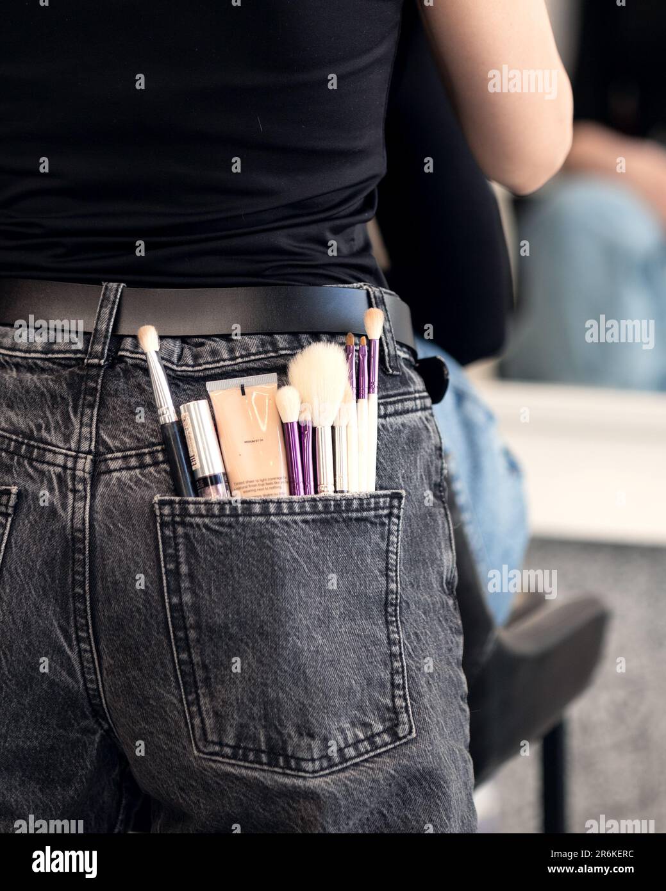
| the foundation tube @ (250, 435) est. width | 1.5 in. |
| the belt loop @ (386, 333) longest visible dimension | 2.2 in. |
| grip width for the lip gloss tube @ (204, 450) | 0.7 in. |
